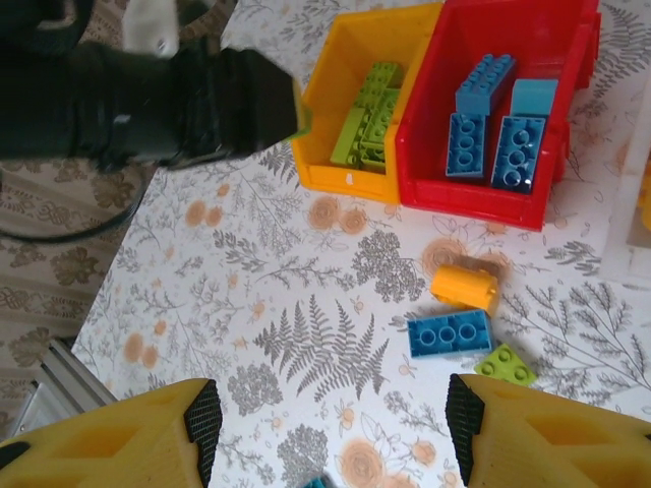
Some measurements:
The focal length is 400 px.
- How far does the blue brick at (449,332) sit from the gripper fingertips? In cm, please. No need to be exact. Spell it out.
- twenty-five centimetres
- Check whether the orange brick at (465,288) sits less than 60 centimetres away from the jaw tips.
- yes
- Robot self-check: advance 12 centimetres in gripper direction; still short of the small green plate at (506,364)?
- yes
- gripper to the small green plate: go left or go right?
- right
